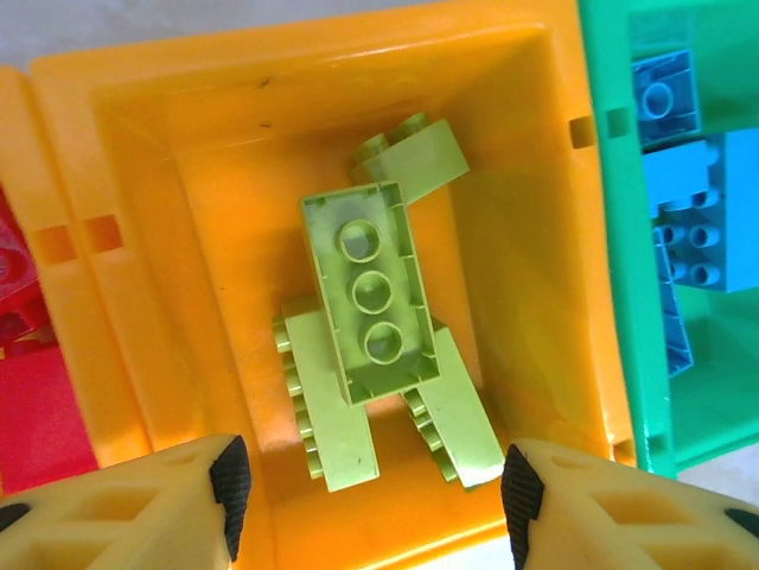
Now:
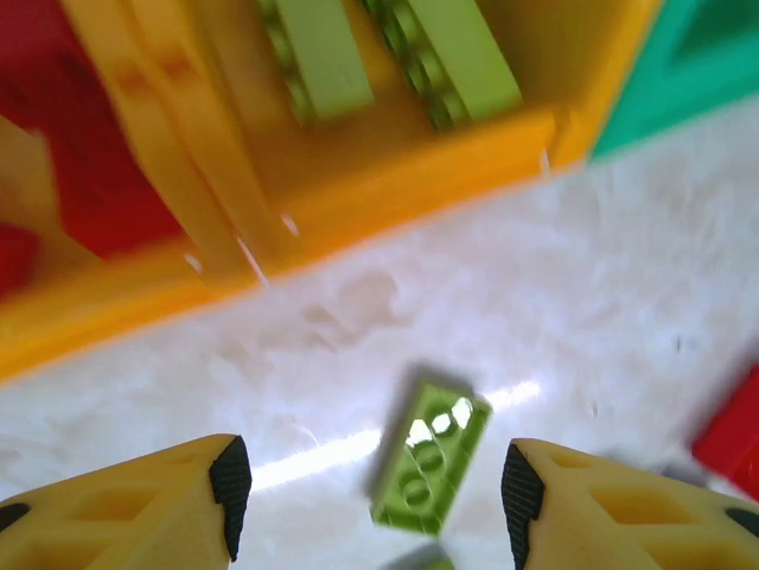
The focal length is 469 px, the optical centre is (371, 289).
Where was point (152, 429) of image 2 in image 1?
out of view
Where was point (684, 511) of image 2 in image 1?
on the gripper
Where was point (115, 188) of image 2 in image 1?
hidden
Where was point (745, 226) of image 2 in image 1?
hidden
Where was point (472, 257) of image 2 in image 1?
hidden
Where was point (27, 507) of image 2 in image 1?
on the gripper
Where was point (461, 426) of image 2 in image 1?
out of view
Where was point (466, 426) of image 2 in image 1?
out of view
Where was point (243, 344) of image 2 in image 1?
out of view
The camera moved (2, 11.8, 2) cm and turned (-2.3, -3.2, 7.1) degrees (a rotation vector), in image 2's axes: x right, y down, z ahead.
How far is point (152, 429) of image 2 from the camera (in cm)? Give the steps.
Same point in image 1: out of view, so can't triangulate
Depth by eye ≈ 18.6 cm
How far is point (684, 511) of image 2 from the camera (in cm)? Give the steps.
Same point in image 1: it moves with the camera, so can't triangulate
Depth by eye ≈ 6.3 cm
